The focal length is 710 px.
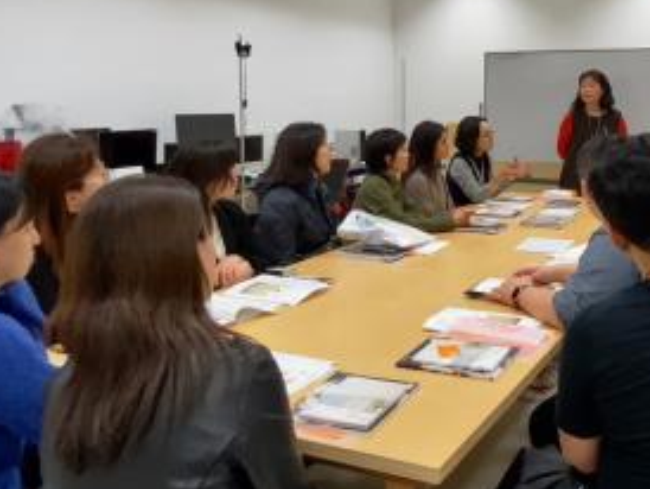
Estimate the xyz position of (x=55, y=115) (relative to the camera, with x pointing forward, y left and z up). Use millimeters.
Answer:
(5306, 1796, 927)

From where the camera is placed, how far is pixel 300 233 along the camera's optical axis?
3.26 meters

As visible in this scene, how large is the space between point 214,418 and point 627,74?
21.1 feet

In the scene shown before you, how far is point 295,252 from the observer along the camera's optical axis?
3.23 metres

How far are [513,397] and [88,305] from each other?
92 centimetres

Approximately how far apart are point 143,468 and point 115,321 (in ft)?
0.66

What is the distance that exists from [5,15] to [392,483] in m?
4.56

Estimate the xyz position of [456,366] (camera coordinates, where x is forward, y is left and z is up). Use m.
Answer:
(1.73, -0.32, -0.28)

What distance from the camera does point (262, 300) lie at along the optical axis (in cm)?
239

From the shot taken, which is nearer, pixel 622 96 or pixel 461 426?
pixel 461 426

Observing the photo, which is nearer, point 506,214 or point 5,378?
point 5,378

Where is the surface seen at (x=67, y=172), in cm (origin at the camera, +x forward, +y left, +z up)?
(224, 71, 23)

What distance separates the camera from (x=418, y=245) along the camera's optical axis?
306 centimetres

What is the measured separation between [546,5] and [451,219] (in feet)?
17.7

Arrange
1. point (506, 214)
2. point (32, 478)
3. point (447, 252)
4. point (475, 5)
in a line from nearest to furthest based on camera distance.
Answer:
point (32, 478) → point (447, 252) → point (506, 214) → point (475, 5)

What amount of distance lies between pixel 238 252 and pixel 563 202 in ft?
6.39

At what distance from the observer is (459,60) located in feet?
27.9

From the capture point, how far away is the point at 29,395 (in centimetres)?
140

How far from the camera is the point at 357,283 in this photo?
100 inches

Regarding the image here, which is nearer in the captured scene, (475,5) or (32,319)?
(32,319)

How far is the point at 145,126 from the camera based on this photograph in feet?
20.1

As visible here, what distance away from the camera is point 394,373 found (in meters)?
1.74

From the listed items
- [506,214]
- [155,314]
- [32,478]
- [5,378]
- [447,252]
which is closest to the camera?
[155,314]
